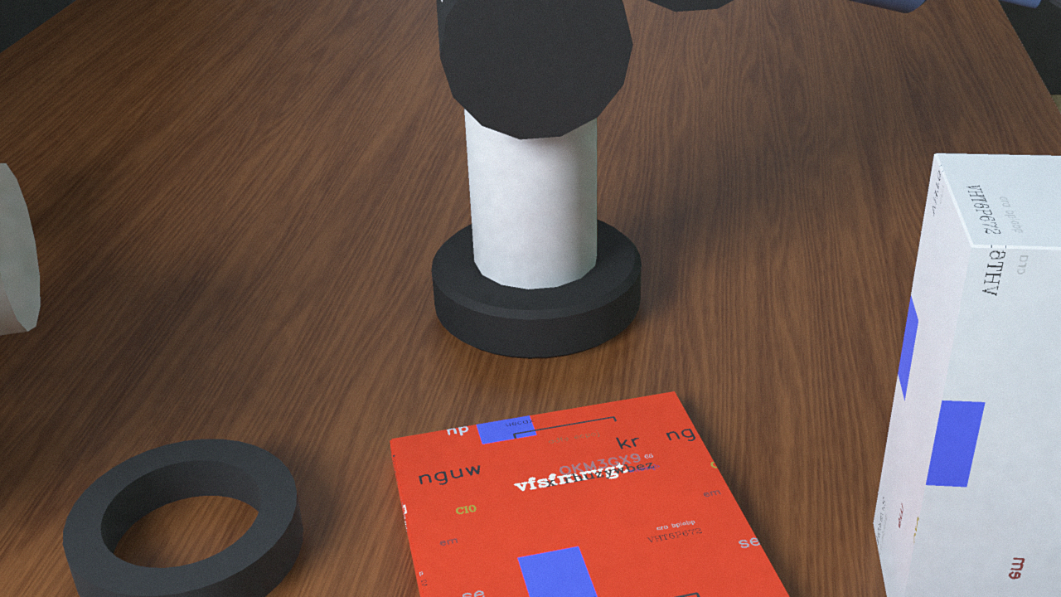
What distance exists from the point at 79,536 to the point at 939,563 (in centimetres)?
39.1

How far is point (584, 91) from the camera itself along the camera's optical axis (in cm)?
63.7

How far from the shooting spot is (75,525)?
572 millimetres

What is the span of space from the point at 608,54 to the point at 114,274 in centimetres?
39.5

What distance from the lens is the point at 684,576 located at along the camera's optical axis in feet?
1.792

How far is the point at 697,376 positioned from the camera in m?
0.698

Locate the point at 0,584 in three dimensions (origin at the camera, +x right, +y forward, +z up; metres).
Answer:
(-0.255, 0.574, -0.138)

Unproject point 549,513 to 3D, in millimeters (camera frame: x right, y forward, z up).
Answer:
(10, 585, -106)

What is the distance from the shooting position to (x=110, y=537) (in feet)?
1.924

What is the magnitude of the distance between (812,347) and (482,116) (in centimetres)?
24.7

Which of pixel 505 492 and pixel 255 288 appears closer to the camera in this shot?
pixel 505 492

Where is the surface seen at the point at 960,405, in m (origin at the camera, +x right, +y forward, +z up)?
(0.164, 0.455, -0.041)

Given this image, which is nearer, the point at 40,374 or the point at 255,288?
the point at 40,374

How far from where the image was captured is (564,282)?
2.372 feet

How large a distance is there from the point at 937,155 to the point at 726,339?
0.877ft

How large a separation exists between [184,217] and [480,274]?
275 millimetres

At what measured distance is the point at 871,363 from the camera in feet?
2.309

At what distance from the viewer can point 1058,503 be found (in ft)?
1.557

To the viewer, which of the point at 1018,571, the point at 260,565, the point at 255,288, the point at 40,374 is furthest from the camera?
the point at 255,288

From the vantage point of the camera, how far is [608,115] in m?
1.020

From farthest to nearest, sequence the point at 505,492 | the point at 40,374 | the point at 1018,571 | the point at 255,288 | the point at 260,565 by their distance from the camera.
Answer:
the point at 255,288, the point at 40,374, the point at 505,492, the point at 260,565, the point at 1018,571

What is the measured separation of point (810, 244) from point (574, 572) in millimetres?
363

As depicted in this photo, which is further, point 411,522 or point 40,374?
point 40,374
